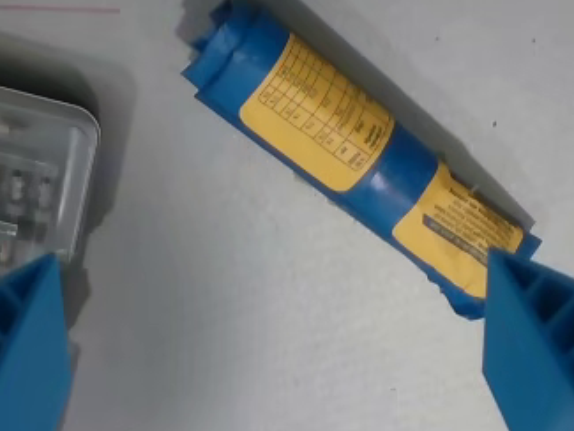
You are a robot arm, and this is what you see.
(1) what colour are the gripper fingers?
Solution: Blue
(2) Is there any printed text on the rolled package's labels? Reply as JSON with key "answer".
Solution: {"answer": "yes"}
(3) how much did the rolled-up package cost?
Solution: Can't tell from the photo.
(4) Give me the direct distance from the white table at (x=295, y=378) to the blue bag at (x=350, y=152). Answer in inches.
Solution: approx. 4.4 inches
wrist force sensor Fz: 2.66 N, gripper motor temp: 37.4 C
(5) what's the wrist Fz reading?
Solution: 2.66 N
(6) Give the depth of the spot at pixel (x=437, y=239) relative to the camera. Answer in inches.
Solution: approx. 15.1 inches
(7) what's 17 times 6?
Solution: 102
(8) Need depth of the blue bag at (x=350, y=152) from the camera. Answer in inches.
Solution: approx. 14.6 inches
